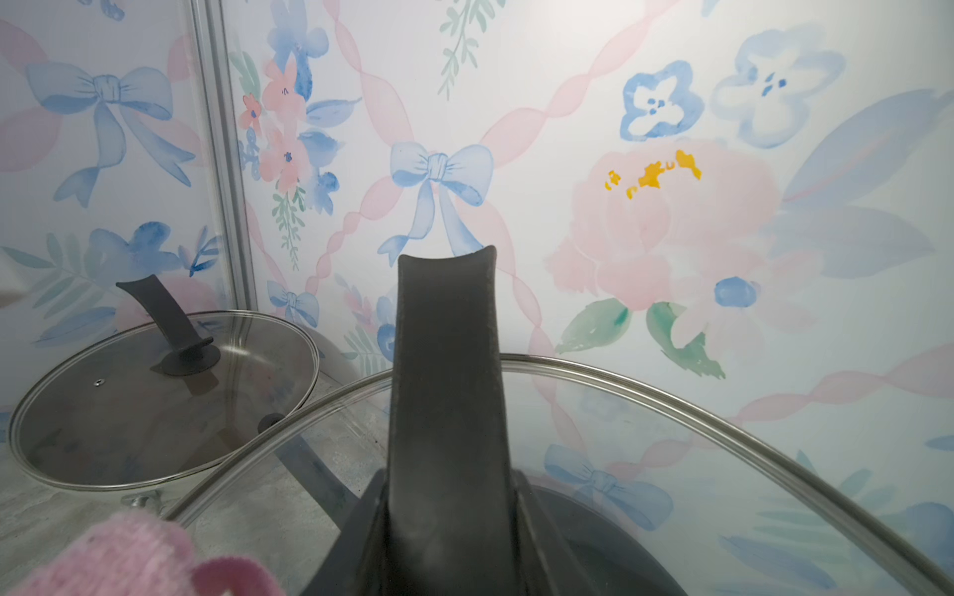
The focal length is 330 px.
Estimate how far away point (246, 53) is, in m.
0.507
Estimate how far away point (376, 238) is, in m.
0.488
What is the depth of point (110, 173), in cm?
46.4
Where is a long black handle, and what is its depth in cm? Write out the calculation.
Position in the image: (443, 387)
Opposite edges: (389, 430), (506, 421)
Span in the image = sqrt((506 - 389)^2 + (430 - 421)^2) = 117 px
Actual span: about 3.2 cm
Distance = focal length * actual span / span in the image = 330 * 3.2 / 117 = 9.0 cm
